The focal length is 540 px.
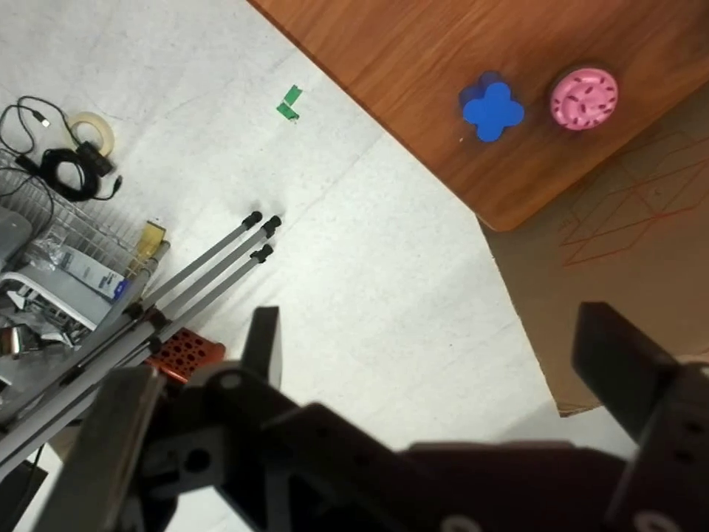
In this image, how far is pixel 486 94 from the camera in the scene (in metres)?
0.39

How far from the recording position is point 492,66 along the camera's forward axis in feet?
1.37

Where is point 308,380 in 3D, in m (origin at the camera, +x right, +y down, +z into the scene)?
(-0.140, 0.346, 1.627)

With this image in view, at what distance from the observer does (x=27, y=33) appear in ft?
3.74

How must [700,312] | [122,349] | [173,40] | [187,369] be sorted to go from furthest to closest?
[187,369], [173,40], [122,349], [700,312]

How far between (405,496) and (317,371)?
1559mm

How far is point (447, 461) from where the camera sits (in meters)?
0.09

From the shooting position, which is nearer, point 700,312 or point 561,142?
point 700,312

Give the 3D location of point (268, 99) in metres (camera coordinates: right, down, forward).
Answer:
(-0.188, -0.363, 1.172)

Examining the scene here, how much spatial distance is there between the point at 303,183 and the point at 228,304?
43.2 cm

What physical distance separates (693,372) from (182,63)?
1.21 meters

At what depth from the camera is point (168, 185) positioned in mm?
1298

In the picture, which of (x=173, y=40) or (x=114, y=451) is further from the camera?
(x=173, y=40)

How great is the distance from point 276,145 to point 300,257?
296 millimetres

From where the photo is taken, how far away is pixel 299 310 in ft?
4.83

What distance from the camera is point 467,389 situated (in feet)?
5.20

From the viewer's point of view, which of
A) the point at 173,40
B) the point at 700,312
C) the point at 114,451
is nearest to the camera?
the point at 114,451

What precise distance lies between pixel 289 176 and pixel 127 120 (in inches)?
15.39

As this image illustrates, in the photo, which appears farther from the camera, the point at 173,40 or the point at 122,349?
the point at 173,40

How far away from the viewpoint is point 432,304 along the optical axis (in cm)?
142.7

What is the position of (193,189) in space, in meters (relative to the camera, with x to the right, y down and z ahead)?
(-0.392, -0.185, 1.297)

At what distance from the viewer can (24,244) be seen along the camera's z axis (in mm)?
1240

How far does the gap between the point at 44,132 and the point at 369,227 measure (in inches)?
31.55
